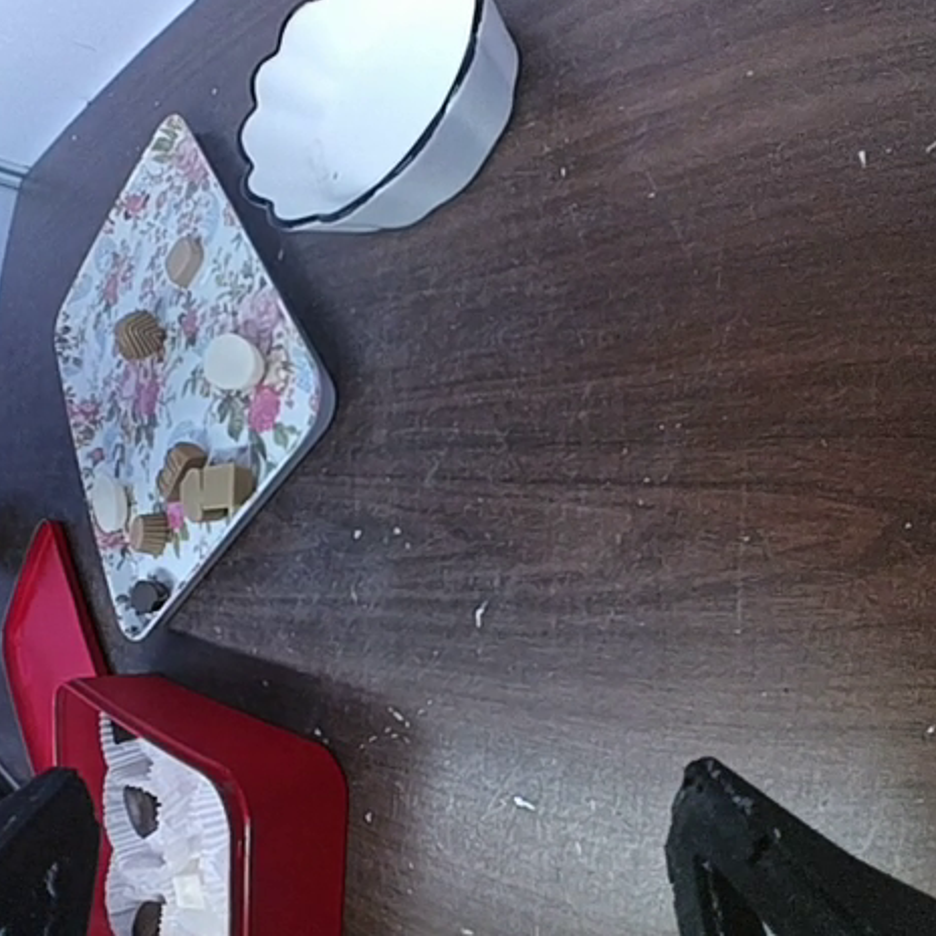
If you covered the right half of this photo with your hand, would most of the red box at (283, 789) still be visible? Yes
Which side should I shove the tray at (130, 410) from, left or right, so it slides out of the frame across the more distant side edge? Left
